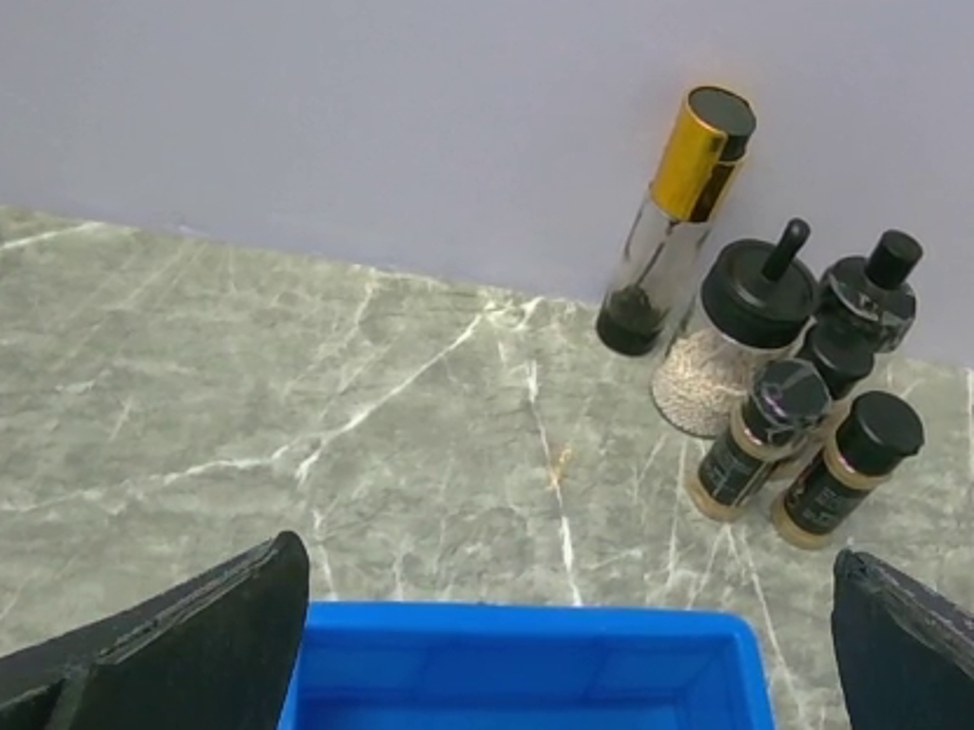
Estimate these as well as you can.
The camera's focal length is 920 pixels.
What's the actual width across the gold-and-black cap at <717, 122>? Measure in millimetres. A rough figure will do. -> 38 mm
Width across the black cap at <759, 286>, please. Measure in millimetres. A rough figure will do. -> 65 mm
Jaw opening for the black-capped jar at <879, 434>? Measure in millimetres. A rough figure will do. -> 34 mm
Report the longest visible dimension of the gold-and-black cap at <717, 122>. Measure in millimetres. A rough figure will do. -> 70 mm
What's the straight distance from the black cap at <759, 286> over to the gold-and-black cap at <717, 122>? Measure in millimetres. A rough figure will do. -> 88 mm
Estimate the distance from the camera to the gold-and-black cap at <717, 122>. Measure in millimetres. A rough figure will do. -> 461 mm
